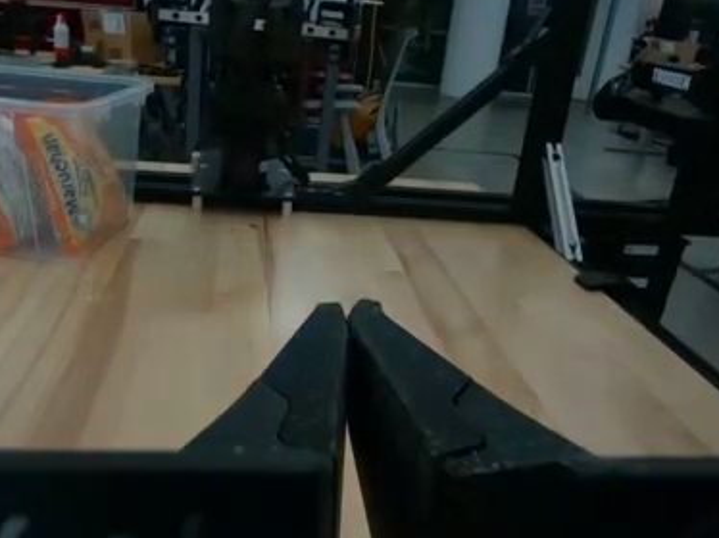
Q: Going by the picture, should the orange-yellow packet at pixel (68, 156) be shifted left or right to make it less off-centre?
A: Right.
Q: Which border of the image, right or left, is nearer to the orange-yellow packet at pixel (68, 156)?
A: Left.
